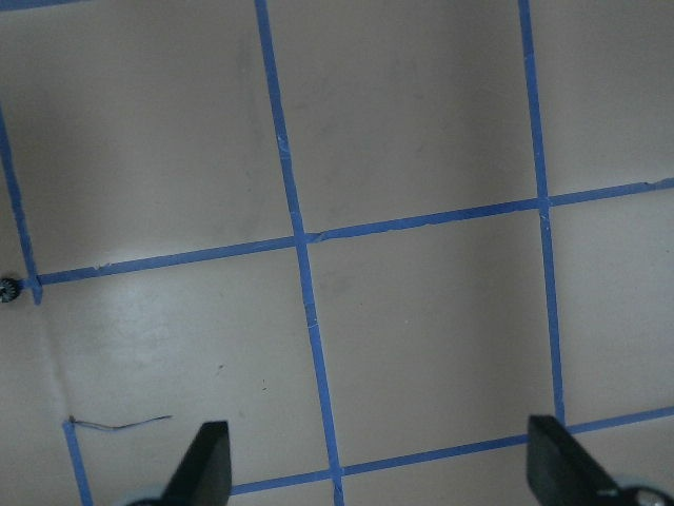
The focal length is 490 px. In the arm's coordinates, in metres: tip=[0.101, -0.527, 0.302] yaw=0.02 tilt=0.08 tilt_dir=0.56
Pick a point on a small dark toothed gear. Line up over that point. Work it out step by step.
Small dark toothed gear: at (11, 289)
Where the gripper would land: (329, 291)
Offset right in the image ~ -0.291 m
Offset up in the image ~ 0.012 m
Image right, in the arm's axes = (cos(yaw), sin(yaw)) = (cos(0.02), sin(0.02)) = (1.000, 0.020)
Image up, in the arm's axes = (-sin(yaw), cos(yaw)) = (-0.020, 1.000)
Move = offset right * image right + offset up * image up = -0.291 * (1.000, 0.020) + 0.012 * (-0.020, 1.000) = (-0.291, 0.006) m
Target = tip + move = (0.101, -0.527) + (-0.291, 0.006) = (-0.190, -0.521) m
Distance to move = sqrt((-0.291)**2 + 0.006**2) = 0.291 m
Lined up before moving (within 0.02 m)? 0.291 >= 0.02, so no
